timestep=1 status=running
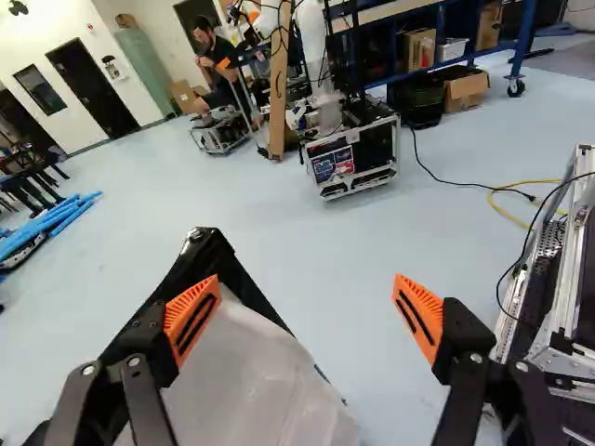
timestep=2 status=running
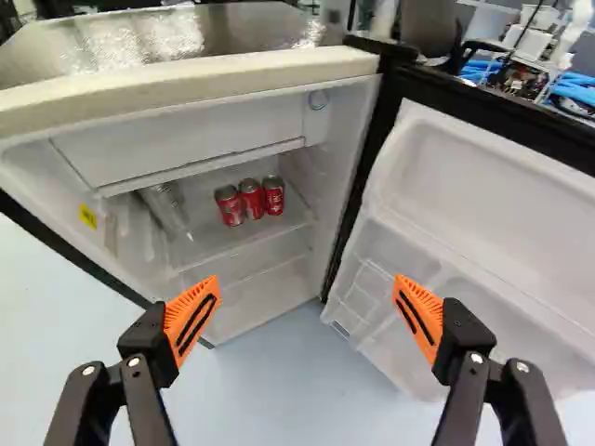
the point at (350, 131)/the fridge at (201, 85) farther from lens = point at (350, 131)
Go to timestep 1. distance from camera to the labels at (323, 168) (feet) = 4.4
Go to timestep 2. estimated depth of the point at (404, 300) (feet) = 0.5
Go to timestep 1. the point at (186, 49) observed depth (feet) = 16.9
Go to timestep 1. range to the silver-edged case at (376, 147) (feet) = 4.4
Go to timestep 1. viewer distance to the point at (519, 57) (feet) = 5.9
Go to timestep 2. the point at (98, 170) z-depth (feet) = 1.0
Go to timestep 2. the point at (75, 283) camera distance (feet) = 2.9
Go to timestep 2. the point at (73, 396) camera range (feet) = 0.3
